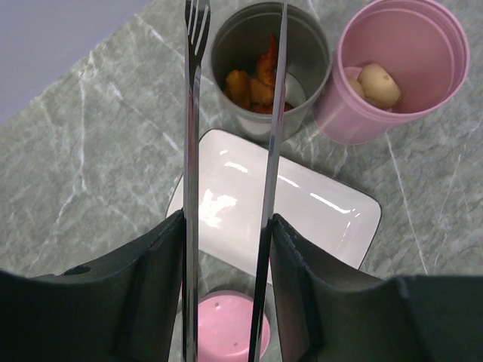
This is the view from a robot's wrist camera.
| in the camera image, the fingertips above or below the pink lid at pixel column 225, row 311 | above |
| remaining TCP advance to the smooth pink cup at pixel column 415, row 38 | 204 millimeters |
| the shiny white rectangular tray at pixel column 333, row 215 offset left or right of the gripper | 125 millimeters right |
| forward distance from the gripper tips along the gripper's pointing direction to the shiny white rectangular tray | 133 millimeters |
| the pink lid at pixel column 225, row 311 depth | 395 millimeters |
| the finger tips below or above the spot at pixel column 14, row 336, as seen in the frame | above |
